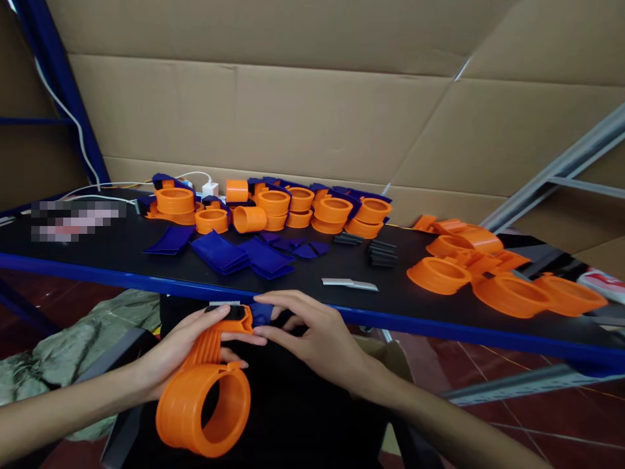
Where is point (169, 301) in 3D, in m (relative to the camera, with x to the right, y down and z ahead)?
(-0.330, 0.211, 0.427)

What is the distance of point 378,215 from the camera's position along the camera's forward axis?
566 mm

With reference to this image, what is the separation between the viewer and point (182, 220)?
1.385ft

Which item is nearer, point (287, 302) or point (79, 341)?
point (287, 302)

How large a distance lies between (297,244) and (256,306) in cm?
20.3

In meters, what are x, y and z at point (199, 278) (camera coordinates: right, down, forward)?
(-0.208, 0.109, 0.351)

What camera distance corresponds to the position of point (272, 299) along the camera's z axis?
25.7 centimetres

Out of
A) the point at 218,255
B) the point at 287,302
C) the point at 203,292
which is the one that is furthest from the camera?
the point at 218,255

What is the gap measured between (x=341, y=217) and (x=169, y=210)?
0.38 meters

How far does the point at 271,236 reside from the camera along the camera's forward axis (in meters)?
0.43

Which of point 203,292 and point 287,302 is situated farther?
point 203,292

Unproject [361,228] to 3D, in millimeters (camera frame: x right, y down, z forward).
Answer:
(113, -19, 570)

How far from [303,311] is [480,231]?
53.9 cm

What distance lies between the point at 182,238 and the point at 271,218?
0.20m

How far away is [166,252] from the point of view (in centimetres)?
30.8

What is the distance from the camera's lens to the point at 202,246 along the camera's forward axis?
356 millimetres

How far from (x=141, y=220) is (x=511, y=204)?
930 mm

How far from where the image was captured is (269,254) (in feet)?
1.25

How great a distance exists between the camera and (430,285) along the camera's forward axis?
0.45 m

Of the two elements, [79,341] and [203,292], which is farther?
[79,341]

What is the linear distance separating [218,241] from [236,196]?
14.1 cm

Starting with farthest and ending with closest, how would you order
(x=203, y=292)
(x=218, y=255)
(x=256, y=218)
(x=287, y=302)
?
(x=256, y=218), (x=218, y=255), (x=203, y=292), (x=287, y=302)

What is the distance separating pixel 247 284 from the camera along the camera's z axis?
1.144 ft
